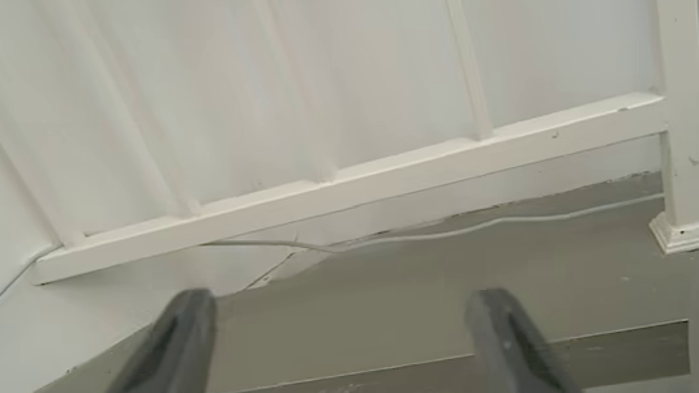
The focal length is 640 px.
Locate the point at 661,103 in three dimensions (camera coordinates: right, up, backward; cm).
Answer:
(31.4, 9.2, -66.5)

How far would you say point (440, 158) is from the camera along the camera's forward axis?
2.352 feet

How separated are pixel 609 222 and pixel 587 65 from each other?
0.228 meters

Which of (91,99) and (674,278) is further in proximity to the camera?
(91,99)

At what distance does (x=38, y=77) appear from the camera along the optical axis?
2.736 feet

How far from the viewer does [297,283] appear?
0.934 metres

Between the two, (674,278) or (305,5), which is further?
(305,5)

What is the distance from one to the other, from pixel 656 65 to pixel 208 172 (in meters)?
0.636

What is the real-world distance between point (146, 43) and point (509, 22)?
0.502 meters

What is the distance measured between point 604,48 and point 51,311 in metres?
0.853

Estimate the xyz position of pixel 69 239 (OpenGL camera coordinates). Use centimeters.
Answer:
(-38.4, -5.9, -85.3)

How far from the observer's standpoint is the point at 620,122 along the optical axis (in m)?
0.677

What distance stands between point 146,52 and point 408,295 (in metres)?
0.502

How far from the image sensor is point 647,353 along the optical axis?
640mm

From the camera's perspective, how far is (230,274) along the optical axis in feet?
3.409

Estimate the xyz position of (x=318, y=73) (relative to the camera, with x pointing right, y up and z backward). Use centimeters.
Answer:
(-4.6, 17.7, -95.3)

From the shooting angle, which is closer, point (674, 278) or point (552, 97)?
point (674, 278)

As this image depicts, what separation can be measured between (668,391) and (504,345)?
64.3cm

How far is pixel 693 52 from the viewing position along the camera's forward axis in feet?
2.115

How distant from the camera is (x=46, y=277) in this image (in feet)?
2.838

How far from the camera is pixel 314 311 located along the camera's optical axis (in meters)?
0.850
